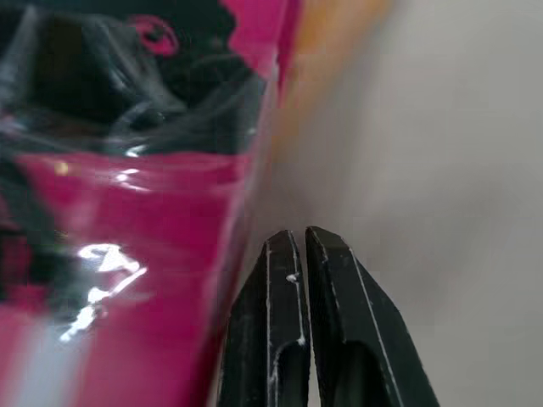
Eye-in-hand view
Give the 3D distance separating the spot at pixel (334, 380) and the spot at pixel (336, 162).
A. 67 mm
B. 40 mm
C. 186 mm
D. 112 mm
A. 67 mm
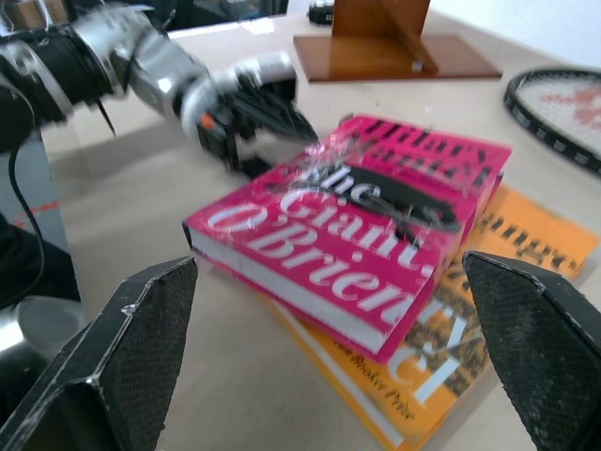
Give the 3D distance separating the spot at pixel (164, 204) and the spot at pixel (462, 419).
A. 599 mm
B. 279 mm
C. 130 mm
B. 279 mm
